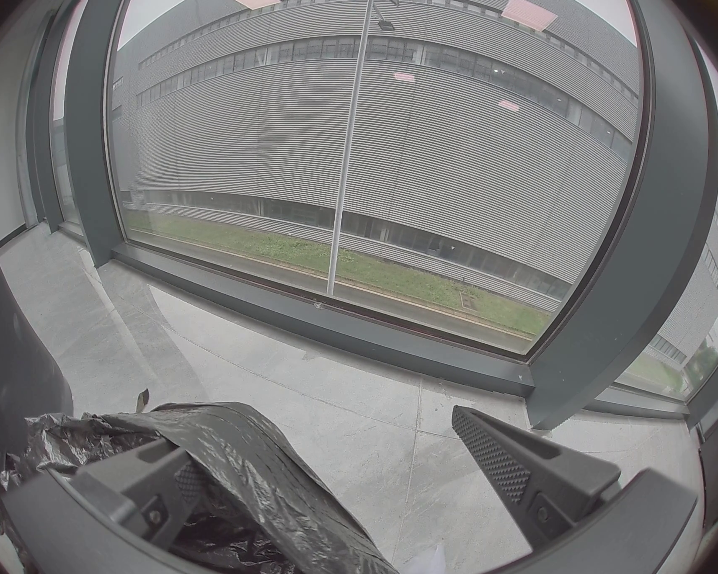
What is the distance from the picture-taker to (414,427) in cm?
33.5

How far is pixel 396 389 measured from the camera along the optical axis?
1.309 ft

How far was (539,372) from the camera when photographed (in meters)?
0.378

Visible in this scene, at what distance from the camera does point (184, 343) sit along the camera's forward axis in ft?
1.189

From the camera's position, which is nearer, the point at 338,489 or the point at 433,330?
the point at 338,489

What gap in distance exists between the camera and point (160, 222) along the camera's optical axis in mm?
512

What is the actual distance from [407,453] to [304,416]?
18.3cm

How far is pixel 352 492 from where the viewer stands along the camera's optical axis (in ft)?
0.768

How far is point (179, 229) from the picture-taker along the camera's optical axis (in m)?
0.507

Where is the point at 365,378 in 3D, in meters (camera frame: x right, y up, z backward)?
(0.013, -0.180, -0.409)

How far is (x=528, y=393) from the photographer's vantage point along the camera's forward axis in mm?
383

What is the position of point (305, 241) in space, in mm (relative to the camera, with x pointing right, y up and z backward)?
(-110, 94, -437)

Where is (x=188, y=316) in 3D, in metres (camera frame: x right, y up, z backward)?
(-0.402, -0.065, -0.424)

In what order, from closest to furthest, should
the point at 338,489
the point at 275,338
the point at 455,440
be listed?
the point at 338,489 < the point at 455,440 < the point at 275,338

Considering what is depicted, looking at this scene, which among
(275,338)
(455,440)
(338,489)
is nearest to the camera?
(338,489)

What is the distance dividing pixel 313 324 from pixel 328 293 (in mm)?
81

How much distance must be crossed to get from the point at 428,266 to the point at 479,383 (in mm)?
272

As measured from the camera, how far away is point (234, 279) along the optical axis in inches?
20.15

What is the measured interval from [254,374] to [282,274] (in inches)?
9.18

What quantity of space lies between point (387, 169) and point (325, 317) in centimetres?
31.7

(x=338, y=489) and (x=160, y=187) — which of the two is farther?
(x=160, y=187)

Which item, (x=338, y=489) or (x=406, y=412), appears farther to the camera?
(x=406, y=412)

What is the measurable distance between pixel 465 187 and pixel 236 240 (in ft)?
1.636
